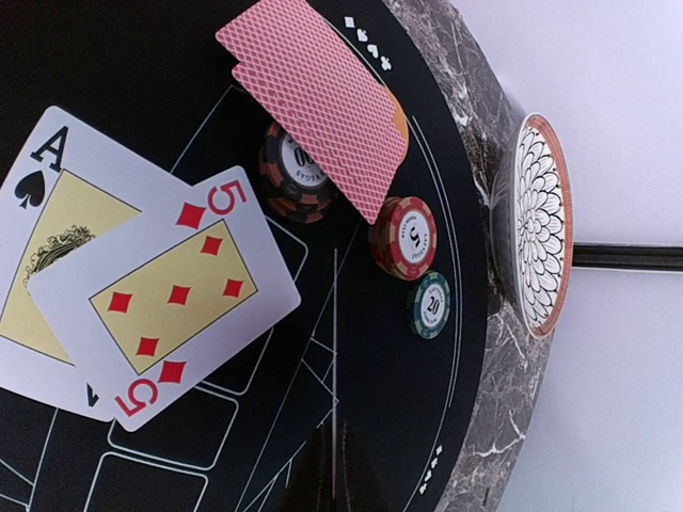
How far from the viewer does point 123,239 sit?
105mm

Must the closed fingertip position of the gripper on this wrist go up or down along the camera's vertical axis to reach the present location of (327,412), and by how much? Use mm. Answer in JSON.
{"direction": "down", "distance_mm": 23}

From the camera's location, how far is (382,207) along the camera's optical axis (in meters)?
0.177

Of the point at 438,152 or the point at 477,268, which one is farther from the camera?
the point at 477,268

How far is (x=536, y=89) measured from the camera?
321mm

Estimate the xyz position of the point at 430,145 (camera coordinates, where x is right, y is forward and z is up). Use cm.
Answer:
(6.2, 21.7, 7.0)

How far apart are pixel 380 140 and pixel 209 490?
17.7 cm

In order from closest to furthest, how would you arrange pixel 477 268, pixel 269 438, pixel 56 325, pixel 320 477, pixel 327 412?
pixel 320 477 < pixel 56 325 < pixel 269 438 < pixel 327 412 < pixel 477 268

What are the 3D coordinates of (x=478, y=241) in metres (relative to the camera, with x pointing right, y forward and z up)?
(0.111, 0.262, 0.011)

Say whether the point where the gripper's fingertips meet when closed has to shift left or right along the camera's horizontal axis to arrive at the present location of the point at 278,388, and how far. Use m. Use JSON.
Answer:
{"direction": "left", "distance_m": 0.023}

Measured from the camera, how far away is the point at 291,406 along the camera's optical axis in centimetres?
15.2

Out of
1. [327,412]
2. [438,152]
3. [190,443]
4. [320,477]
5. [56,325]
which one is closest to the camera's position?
[320,477]

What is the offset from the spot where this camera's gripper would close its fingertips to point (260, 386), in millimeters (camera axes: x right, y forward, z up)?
(-29, 48, -1)

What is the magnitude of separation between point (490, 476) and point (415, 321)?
0.280 m

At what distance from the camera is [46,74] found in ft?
0.270

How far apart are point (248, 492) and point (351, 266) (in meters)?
0.116

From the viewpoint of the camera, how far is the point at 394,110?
0.609ft

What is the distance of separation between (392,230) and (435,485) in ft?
0.705

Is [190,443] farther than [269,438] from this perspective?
No

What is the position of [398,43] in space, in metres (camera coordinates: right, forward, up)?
(0.041, 0.197, 0.131)

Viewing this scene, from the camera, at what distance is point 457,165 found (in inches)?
9.40

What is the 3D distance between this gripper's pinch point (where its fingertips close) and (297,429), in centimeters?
6.9

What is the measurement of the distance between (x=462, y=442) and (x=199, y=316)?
0.250 metres

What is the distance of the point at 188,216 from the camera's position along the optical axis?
0.120 meters

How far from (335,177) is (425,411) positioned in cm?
16.6

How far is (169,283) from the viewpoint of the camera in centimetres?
11.7
